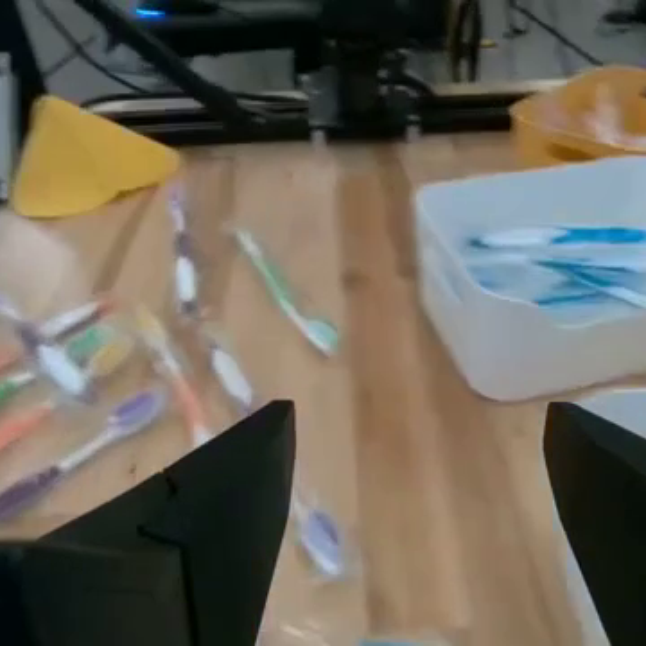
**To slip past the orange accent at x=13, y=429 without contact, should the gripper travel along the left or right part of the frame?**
right

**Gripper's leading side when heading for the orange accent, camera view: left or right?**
left

